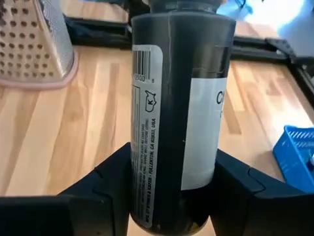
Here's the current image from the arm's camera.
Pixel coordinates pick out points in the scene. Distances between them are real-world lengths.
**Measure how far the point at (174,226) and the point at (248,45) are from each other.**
0.546 metres.

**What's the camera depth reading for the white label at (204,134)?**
0.069 metres.

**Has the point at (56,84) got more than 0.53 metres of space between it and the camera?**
No.

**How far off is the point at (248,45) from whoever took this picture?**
0.529 metres.

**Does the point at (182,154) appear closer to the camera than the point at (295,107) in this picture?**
Yes.

